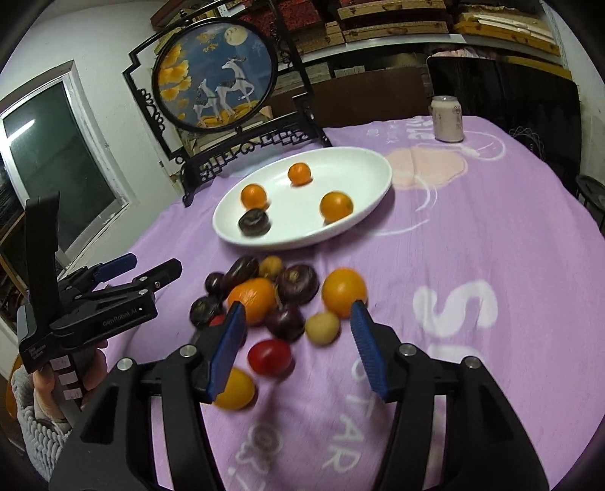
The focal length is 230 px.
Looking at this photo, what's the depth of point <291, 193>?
36 cm from the camera.
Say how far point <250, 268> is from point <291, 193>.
It comes to 18 cm.
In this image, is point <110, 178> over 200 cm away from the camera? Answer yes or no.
no
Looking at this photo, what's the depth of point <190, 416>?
Estimated at 5 cm.
